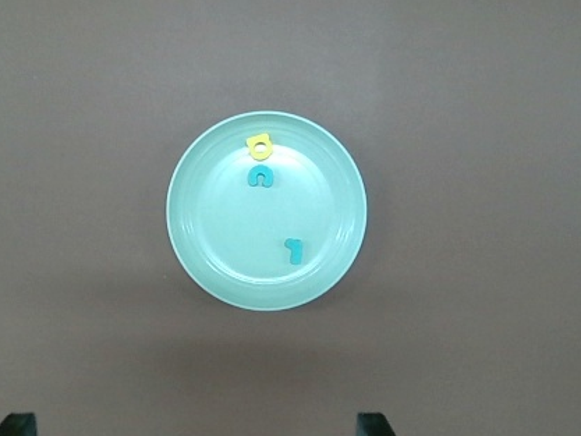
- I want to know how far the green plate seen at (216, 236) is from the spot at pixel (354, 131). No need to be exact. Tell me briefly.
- Close to 18 cm.
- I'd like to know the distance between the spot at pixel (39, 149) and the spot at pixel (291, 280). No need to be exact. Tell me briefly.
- That's roughly 30 cm.
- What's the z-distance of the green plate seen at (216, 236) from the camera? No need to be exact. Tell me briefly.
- That's 55 cm.
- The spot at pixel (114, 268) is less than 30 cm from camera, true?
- no
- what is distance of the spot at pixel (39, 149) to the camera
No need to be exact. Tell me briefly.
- Depth: 54 cm.
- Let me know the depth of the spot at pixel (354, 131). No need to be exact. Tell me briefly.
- The spot at pixel (354, 131) sits about 56 cm away.
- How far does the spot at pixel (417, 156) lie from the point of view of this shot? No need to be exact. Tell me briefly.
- About 56 cm from the camera.
